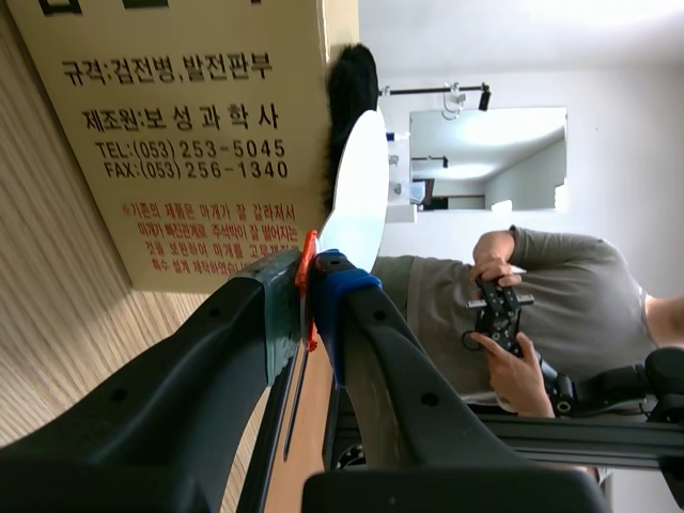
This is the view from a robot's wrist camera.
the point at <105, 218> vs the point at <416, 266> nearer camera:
The point at <105, 218>
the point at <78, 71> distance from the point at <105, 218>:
58 millimetres
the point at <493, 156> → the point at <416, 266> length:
1872 millimetres
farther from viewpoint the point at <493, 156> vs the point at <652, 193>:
The point at <493, 156>
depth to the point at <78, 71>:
136 millimetres
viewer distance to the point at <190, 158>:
148 millimetres
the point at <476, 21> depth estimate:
1789 millimetres
